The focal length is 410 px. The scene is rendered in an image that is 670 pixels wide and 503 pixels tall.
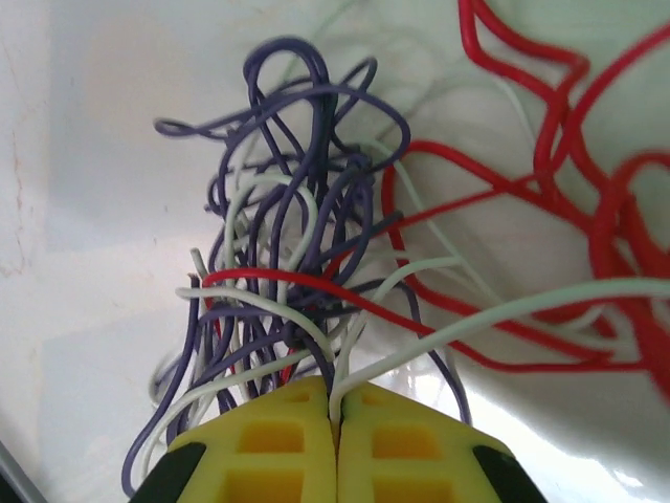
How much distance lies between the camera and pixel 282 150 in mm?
129

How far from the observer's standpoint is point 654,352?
0.261ft

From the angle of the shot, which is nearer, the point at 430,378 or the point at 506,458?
the point at 506,458

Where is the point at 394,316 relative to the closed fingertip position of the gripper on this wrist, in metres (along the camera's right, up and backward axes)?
(0.014, 0.017, -0.008)

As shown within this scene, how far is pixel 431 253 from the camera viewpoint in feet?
0.35

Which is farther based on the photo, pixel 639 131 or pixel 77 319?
pixel 77 319

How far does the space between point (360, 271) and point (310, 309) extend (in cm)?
2.5

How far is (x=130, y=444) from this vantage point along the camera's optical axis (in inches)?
8.01

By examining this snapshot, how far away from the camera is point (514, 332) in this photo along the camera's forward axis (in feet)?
0.30

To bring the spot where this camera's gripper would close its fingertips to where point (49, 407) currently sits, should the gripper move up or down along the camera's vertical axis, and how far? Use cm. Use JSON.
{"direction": "down", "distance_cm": 6.2}

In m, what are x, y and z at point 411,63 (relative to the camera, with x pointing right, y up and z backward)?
(0.020, 0.048, -0.104)

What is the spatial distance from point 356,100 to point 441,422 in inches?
3.19

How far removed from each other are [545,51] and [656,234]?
0.143ft

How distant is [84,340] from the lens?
217 mm

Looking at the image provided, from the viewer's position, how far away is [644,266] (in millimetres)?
77

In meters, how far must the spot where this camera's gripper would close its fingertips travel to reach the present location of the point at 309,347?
0.01

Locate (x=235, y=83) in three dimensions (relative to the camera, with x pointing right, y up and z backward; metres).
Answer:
(-0.033, 0.057, -0.138)

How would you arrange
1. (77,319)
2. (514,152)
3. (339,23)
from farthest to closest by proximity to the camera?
1. (77,319)
2. (339,23)
3. (514,152)

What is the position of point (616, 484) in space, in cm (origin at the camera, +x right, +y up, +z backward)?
(6.3, -5.2, -9.0)

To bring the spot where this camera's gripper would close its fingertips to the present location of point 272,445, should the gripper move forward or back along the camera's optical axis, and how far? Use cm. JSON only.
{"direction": "back", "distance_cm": 2.2}

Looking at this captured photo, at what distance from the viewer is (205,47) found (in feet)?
0.47

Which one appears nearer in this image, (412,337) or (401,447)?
(401,447)

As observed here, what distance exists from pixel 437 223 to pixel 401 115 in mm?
29

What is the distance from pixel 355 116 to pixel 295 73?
0.03 m

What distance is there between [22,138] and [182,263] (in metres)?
0.15

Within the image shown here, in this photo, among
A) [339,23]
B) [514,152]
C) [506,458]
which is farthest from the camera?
[339,23]

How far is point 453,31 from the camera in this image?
98 mm
